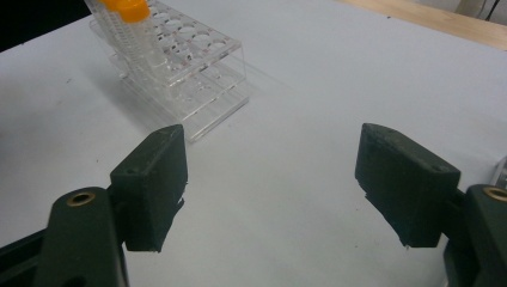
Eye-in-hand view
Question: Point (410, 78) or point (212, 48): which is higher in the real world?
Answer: Point (212, 48).

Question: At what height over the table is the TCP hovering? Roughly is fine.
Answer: Roughly 4 in.

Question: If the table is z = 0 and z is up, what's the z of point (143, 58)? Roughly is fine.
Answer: Roughly 3 in.

